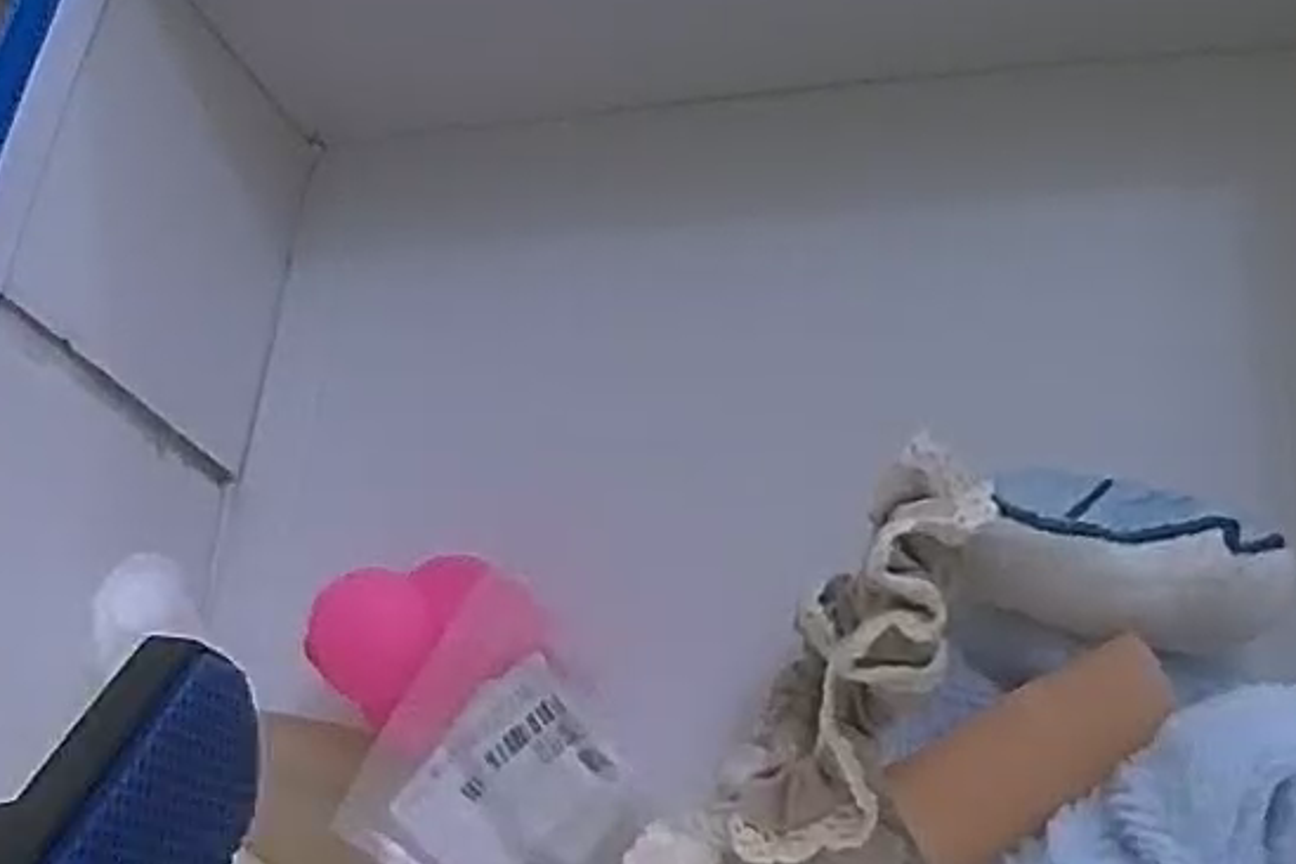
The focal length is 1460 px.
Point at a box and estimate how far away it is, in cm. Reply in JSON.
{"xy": [959, 300], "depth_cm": 32.5}
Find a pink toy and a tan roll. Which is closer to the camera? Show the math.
Pink toy: at (397, 633), depth ≈ 27.3 cm
Tan roll: at (1035, 747), depth ≈ 22.8 cm
Depths: 22.8 < 27.3
Answer: tan roll
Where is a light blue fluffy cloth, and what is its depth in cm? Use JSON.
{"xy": [1188, 841], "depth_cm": 20.2}
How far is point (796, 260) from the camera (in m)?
0.34
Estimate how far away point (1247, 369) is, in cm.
30.0
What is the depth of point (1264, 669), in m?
0.27
